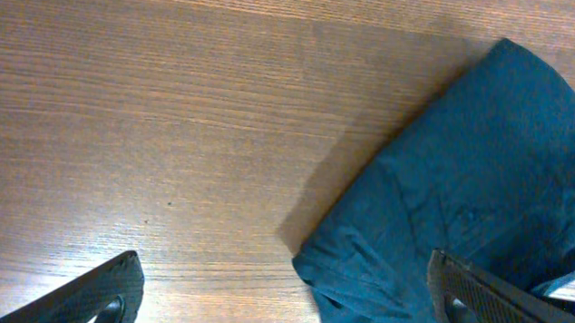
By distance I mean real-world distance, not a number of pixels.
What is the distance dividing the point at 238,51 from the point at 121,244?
219 millimetres

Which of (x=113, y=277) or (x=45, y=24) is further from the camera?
(x=45, y=24)

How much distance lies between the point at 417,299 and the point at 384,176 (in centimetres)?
13.8

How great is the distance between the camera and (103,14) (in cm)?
25.0

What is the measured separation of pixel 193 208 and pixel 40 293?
179mm

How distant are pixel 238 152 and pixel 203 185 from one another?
46mm

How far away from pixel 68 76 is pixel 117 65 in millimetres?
44

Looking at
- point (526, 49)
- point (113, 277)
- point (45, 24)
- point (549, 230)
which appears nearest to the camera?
point (113, 277)

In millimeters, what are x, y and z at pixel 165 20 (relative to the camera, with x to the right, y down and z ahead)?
(-106, -123, 255)

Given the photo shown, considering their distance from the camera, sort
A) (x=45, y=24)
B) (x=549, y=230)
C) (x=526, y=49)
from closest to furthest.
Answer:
(x=45, y=24) → (x=526, y=49) → (x=549, y=230)

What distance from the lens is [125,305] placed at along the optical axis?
86 mm

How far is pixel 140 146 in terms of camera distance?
27.4 cm

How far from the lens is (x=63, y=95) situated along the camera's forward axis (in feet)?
0.85

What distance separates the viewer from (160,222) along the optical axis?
28.9cm

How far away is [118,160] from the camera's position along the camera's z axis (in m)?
0.28

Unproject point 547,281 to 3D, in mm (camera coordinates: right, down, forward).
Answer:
(277, 128, 311)

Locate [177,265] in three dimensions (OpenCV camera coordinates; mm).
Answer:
(-112, 106, 299)

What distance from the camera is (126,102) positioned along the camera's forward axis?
0.27m

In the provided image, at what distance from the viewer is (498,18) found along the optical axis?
0.901ft

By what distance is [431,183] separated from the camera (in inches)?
11.31

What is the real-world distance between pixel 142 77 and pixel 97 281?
23.1cm

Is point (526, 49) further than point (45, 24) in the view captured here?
Yes
